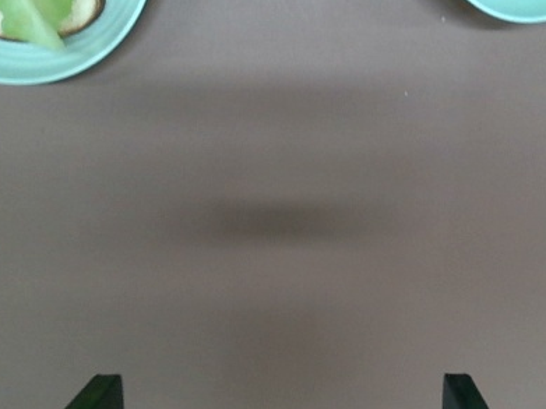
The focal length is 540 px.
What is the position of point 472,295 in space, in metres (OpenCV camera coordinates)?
(0.174, 0.079, 0.462)

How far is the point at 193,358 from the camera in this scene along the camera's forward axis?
482mm

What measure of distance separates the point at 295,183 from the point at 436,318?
0.176 metres

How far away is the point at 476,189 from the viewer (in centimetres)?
43.0

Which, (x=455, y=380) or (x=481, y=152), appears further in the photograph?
(x=481, y=152)

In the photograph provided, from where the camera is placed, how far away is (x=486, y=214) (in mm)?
437

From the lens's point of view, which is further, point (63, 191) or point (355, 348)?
point (355, 348)

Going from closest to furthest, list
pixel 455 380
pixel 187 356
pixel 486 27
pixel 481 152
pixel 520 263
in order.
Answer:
pixel 455 380, pixel 486 27, pixel 481 152, pixel 520 263, pixel 187 356

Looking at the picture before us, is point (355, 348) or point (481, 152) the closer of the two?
point (481, 152)

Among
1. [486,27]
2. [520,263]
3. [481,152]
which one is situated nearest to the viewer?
[486,27]

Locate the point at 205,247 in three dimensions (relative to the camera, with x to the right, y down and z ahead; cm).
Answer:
(-5.4, 3.5, 44.9)

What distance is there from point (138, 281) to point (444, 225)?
10.12 inches

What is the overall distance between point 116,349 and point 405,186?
0.925ft

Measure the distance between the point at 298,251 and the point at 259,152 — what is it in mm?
89

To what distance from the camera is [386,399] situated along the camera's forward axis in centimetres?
49.7

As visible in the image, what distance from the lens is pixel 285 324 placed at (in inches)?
18.54

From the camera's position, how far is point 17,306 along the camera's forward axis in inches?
18.42

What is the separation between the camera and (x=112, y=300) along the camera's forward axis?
465 millimetres

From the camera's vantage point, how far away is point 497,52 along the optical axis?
39.5cm

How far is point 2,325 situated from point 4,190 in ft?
0.393

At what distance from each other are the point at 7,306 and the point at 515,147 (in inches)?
17.16

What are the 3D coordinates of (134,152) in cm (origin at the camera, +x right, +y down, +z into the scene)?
(-10.5, -4.0, 42.5)

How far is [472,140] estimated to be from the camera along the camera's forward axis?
417mm
